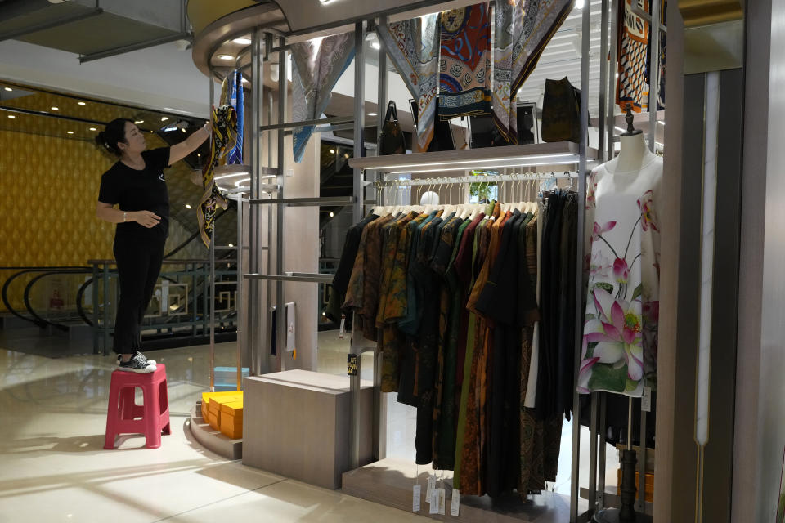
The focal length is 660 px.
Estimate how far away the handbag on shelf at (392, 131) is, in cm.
321.1
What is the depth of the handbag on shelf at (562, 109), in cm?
258.6
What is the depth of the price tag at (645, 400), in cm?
231.2
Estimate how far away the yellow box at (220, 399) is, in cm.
425.4
